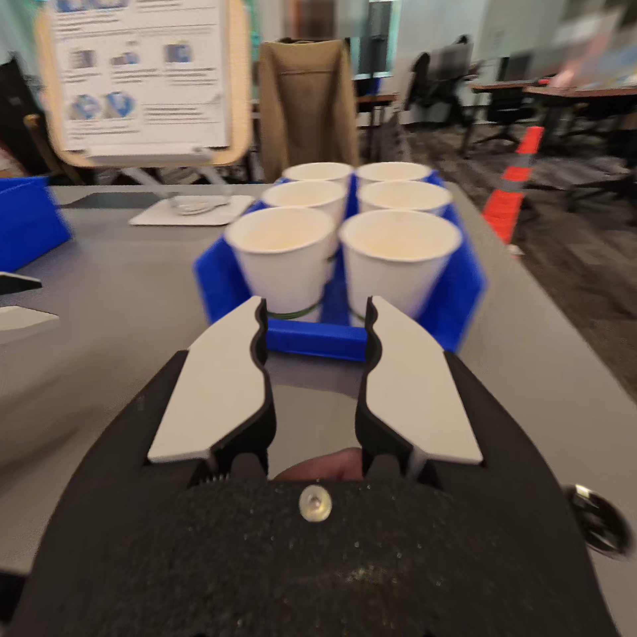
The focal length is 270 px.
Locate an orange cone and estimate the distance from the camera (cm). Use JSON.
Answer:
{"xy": [510, 193], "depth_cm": 143.4}

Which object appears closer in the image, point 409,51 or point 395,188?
point 395,188

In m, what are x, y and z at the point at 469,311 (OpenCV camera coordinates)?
(0.105, -0.005, 0.186)

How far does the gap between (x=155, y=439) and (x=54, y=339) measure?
1.162 ft

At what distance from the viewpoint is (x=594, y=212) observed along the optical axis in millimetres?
2144

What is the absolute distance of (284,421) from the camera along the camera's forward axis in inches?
8.59

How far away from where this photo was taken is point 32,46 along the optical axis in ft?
13.79

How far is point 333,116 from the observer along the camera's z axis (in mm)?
1570

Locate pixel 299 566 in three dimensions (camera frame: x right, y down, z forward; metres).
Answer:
(-0.003, 0.039, 0.042)

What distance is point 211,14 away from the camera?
391mm

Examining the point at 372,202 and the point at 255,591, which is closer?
the point at 255,591

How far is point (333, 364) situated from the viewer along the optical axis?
25.9 cm

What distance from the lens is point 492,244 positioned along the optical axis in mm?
416

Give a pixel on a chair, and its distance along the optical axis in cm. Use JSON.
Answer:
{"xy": [307, 103], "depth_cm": 149.0}

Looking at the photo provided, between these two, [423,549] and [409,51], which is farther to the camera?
[409,51]

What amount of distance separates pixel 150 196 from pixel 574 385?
0.88 metres

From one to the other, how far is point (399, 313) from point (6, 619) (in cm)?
26.7

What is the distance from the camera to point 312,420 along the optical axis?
218 millimetres

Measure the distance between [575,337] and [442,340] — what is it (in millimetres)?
164
